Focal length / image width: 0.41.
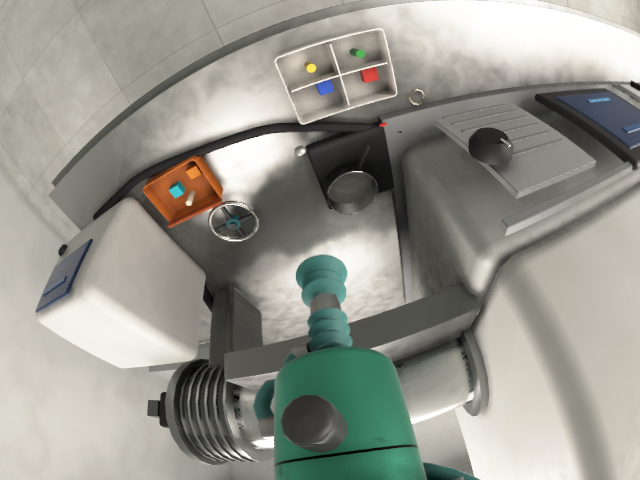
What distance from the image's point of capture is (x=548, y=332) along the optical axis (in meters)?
0.21

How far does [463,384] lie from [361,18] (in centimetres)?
75.7

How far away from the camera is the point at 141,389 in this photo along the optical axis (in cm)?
175.8

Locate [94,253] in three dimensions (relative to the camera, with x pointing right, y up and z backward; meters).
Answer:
(-0.446, -0.027, -0.378)

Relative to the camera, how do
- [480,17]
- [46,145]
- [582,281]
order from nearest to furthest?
1. [582,281]
2. [480,17]
3. [46,145]

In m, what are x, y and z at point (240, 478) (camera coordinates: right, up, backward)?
(-0.970, -2.909, -2.114)

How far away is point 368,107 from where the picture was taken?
48.9 centimetres

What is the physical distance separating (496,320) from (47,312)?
91.8cm

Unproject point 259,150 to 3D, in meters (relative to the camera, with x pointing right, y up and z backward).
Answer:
(-0.129, 0.191, -0.523)

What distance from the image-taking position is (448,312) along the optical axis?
39.8cm

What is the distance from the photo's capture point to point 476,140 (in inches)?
11.73

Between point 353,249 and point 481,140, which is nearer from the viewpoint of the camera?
point 481,140

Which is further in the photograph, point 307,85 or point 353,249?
point 353,249

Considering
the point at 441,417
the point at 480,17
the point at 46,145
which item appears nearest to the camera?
the point at 480,17

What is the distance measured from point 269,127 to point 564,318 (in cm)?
57.4

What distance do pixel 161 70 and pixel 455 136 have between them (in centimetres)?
134.1

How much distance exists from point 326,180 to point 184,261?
1.458 ft

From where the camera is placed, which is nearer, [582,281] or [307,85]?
[582,281]

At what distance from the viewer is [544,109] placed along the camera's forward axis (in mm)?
474

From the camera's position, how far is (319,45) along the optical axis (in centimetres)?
38.1

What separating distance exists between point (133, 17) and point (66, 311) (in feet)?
4.31

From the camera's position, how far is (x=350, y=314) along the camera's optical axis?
1121 mm

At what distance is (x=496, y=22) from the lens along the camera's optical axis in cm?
33.9
